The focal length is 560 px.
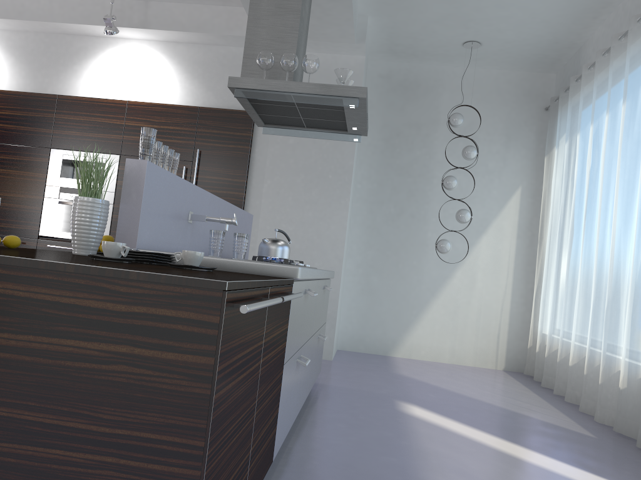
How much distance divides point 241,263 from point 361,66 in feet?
13.3

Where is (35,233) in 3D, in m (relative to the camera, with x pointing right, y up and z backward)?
(-3.08, 0.07, -5.99)

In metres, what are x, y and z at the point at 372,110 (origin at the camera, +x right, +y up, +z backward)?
(0.62, 1.56, -6.69)

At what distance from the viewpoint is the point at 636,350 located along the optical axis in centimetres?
375

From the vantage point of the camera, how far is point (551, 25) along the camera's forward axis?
17.6 feet

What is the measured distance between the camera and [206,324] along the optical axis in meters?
1.27

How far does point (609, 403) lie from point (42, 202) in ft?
18.7

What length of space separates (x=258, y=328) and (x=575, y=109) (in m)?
4.91

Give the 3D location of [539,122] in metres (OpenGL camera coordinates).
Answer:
(2.56, 1.38, -6.50)

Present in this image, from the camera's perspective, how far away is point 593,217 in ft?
15.6

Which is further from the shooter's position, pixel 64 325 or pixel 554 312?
pixel 554 312

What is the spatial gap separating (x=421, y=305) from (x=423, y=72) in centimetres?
279

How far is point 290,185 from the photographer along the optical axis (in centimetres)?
583

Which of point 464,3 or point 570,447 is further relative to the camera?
point 464,3

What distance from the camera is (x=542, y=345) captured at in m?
5.69

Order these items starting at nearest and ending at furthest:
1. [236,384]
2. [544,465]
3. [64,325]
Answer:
1. [64,325]
2. [236,384]
3. [544,465]

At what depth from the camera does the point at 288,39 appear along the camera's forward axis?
391 cm

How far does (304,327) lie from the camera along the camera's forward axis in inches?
116

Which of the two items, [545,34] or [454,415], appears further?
[545,34]

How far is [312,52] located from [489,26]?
1818 millimetres

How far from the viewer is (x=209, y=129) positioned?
232 inches

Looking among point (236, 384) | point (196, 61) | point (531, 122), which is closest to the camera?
point (236, 384)

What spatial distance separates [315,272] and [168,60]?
4095 millimetres
